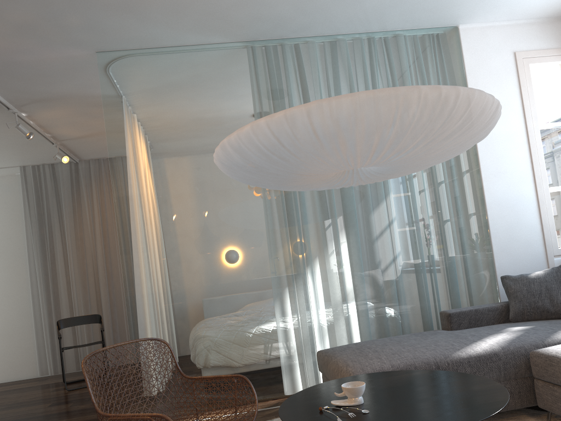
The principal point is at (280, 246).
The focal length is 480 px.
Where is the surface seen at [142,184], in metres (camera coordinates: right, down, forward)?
(-1.02, -0.46, 3.58)

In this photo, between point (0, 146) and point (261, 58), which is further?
point (0, 146)

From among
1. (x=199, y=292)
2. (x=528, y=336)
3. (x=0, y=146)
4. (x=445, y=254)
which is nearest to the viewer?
(x=528, y=336)

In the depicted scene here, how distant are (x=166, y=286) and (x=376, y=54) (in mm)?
2447

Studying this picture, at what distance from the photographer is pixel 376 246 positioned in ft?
12.3

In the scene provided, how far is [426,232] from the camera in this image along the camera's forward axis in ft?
12.5

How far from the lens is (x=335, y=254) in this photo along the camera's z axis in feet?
12.2

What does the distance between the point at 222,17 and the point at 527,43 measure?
2547mm

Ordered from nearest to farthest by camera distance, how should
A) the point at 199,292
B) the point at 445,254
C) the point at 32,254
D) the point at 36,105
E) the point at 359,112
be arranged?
1. the point at 359,112
2. the point at 199,292
3. the point at 445,254
4. the point at 36,105
5. the point at 32,254

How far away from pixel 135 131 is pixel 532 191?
3.17 meters

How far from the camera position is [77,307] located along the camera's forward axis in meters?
6.28

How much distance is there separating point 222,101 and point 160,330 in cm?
178

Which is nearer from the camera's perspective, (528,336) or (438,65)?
(528,336)

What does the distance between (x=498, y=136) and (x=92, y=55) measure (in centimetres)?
324

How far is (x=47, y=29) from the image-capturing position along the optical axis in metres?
3.21

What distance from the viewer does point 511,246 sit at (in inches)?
153

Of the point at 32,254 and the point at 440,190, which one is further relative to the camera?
the point at 32,254

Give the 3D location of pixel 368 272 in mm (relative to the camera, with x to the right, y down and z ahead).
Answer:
(683, 199, 3740)

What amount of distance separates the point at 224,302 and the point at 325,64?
2.00 m

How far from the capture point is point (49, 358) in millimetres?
6188

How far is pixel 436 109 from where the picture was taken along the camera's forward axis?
193 cm

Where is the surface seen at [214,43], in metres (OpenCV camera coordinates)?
(-0.50, -1.56, 3.70)

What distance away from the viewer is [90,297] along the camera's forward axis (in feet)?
20.8
